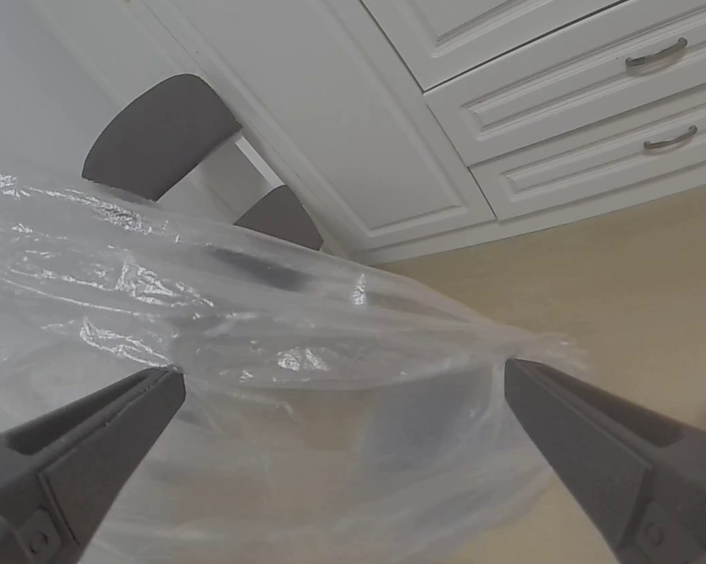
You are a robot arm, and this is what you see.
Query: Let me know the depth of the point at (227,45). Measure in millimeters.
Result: 579 millimeters.
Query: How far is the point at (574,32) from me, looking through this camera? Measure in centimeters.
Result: 38.5 centimeters.
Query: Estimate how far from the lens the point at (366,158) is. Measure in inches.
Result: 29.2 inches.
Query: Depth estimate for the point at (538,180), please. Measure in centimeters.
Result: 65.4 centimeters.
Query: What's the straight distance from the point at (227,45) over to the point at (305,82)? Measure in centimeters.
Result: 18.9 centimeters.
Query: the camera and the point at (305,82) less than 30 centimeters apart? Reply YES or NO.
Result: NO.
